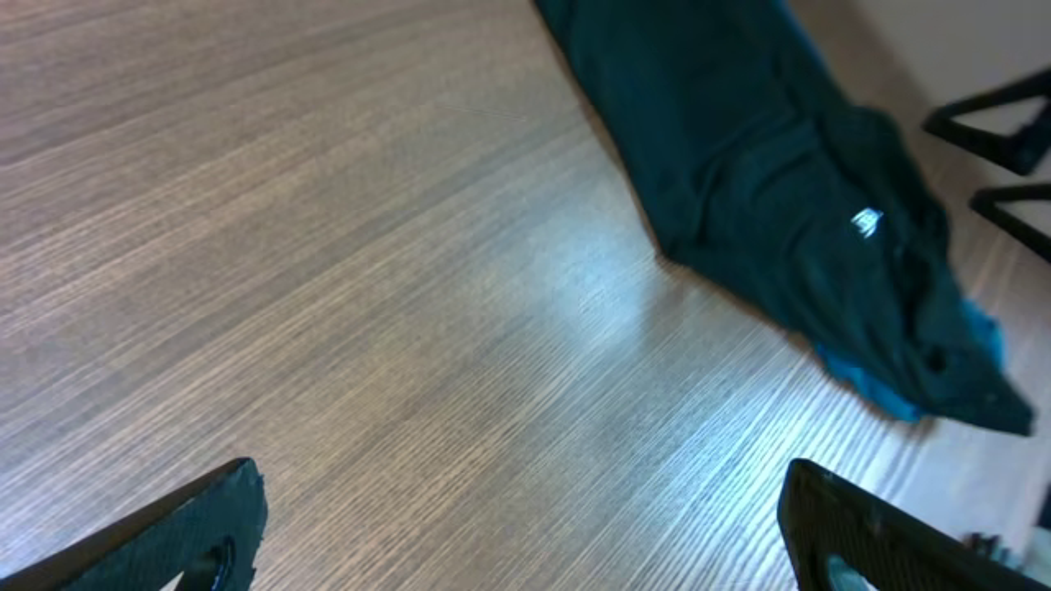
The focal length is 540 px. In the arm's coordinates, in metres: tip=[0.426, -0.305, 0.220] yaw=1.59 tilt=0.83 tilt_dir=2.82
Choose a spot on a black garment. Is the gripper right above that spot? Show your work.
Black garment: pixel (790, 206)
Where the gripper would land: (385, 471)
Error right in the picture ≈ 0.322 m
Error up in the picture ≈ 0.220 m
Picture right, in the arm's axes = (cos(yaw), sin(yaw)) = (cos(1.59), sin(1.59)) = (-0.019, 1.000)
Picture up, in the arm's axes = (-sin(yaw), cos(yaw)) = (-1.000, -0.019)
Move = error right × picture right + error up × picture up = 0.322 × (-0.019, 1.000) + 0.220 × (-1.000, -0.019) = (-0.226, 0.318) m
New position = tip + move = (0.426, -0.305) + (-0.226, 0.318) = (0.200, 0.013) m
Distance to move = √((-0.226)² + 0.318²) = 0.390 m
Lined up (within 0.02 m)? 0.390 ≥ 0.02, so no
